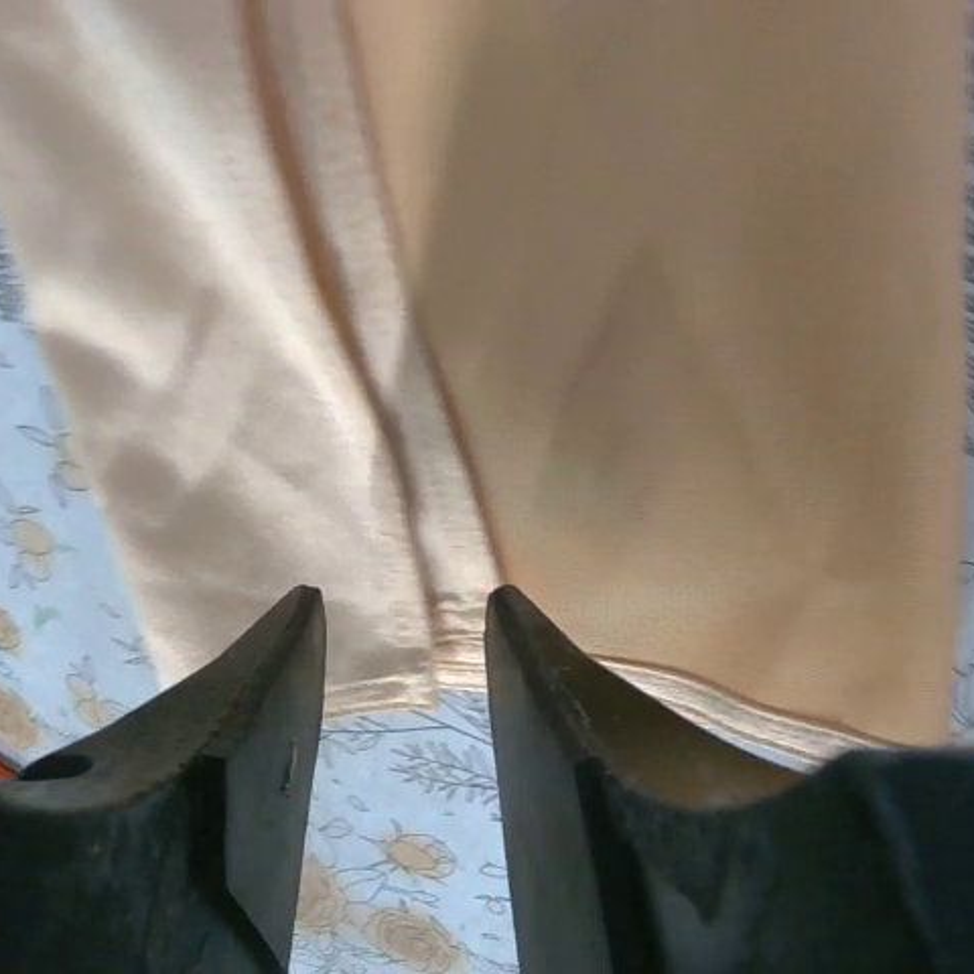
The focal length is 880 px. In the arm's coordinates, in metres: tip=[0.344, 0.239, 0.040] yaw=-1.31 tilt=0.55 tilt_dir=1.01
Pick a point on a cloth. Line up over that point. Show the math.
Cloth: at (617, 410)
Going straight down, the gripper lands at: (462, 524)
Offset right in the image ≈ 0.028 m
Offset up in the image ≈ 0.028 m
Image right, in the arm's axes = (cos(yaw), sin(yaw)) = (cos(-1.31), sin(-1.31)) = (0.258, -0.966)
Image up, in the arm's axes = (-sin(yaw), cos(yaw)) = (0.966, 0.258)
Move = offset right × image right + offset up × image up = 0.028 × (0.258, -0.966) + 0.028 × (0.966, 0.258) = (0.034, -0.020) m
Goal = tip + move = (0.344, 0.239) + (0.034, -0.020) = (0.378, 0.219) m
Length of the move = √(0.034² + (-0.020)²) = 0.039 m
Already lined up (within 0.02 m)? 0.039 ≥ 0.02, so no
